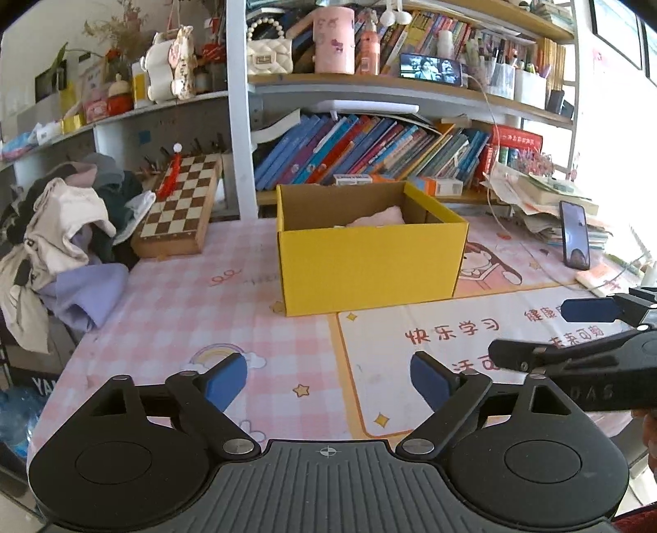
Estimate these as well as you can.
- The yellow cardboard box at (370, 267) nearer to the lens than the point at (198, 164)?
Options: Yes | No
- Yes
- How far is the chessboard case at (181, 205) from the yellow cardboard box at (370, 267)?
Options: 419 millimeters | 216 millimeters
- 419 millimeters
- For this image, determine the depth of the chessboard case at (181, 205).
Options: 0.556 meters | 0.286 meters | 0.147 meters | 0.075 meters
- 0.556 meters
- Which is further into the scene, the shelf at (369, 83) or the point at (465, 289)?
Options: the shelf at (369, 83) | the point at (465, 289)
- the shelf at (369, 83)
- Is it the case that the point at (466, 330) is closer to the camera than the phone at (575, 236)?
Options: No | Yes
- Yes
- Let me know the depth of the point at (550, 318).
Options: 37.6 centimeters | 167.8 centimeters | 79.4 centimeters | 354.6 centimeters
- 37.6 centimeters
